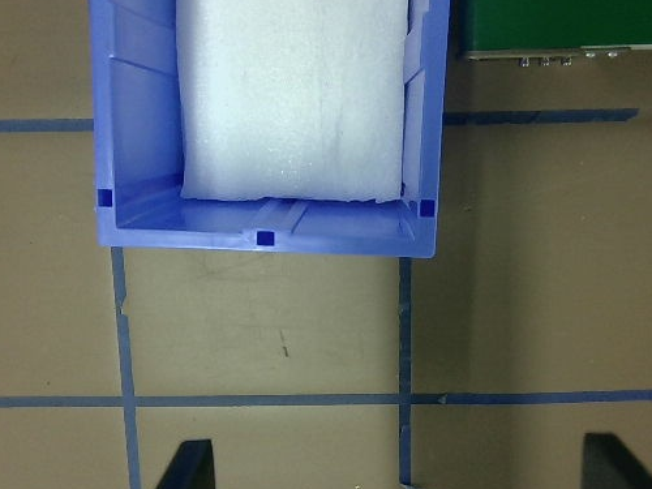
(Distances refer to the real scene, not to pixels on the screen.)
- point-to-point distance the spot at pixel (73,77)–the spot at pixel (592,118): 0.41 meters.
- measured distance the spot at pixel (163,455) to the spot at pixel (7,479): 0.15 meters.
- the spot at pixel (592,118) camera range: 0.47 meters.
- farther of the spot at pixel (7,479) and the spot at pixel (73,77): The spot at pixel (7,479).
